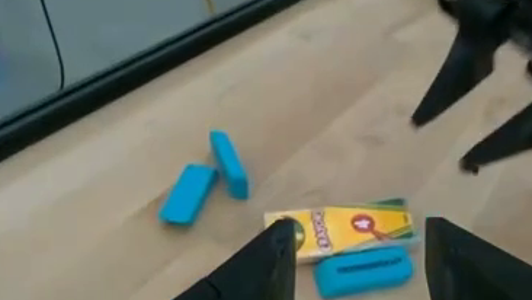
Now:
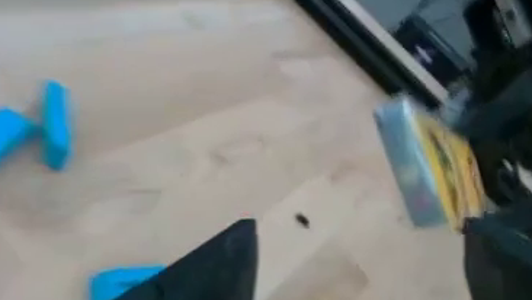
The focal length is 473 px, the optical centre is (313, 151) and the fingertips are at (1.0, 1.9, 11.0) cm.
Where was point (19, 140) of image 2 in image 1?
[210, 185]
